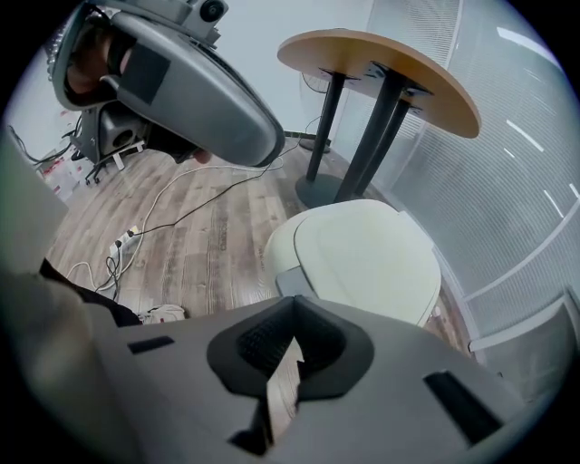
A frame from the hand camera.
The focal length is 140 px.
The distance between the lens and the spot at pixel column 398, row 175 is 38 in.
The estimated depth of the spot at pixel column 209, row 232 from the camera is 23 in.
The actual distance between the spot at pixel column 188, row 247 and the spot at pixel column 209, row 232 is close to 5 in.
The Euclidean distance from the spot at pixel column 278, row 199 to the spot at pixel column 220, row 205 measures 13 in.
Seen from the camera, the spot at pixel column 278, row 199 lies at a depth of 32 in.
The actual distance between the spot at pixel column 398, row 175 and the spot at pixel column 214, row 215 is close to 55 in.
